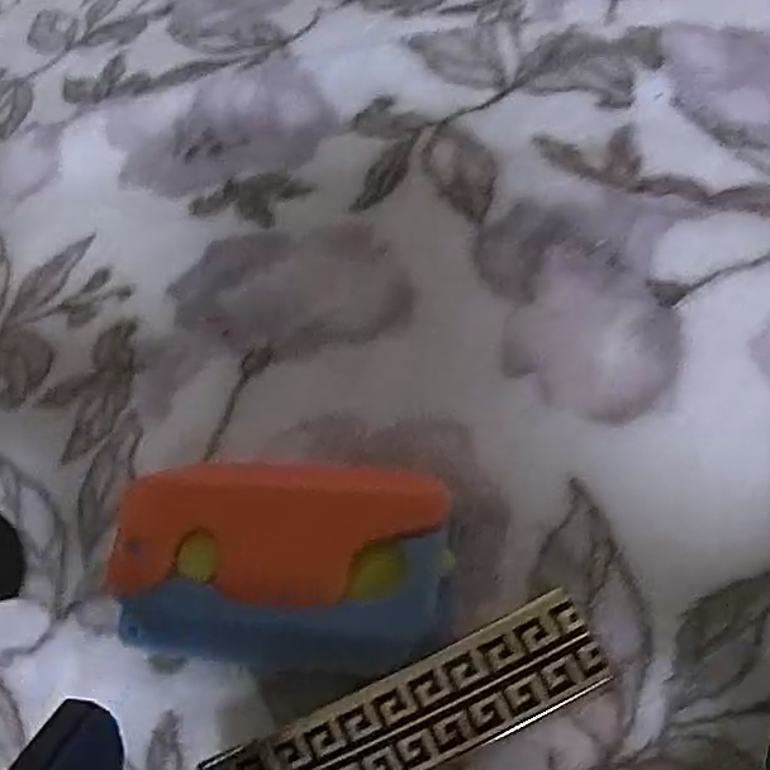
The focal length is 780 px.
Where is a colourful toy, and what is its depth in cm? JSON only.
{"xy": [258, 566], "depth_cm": 14.8}
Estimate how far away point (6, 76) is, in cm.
28.4
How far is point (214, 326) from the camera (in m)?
0.199
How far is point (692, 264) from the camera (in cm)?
17.9
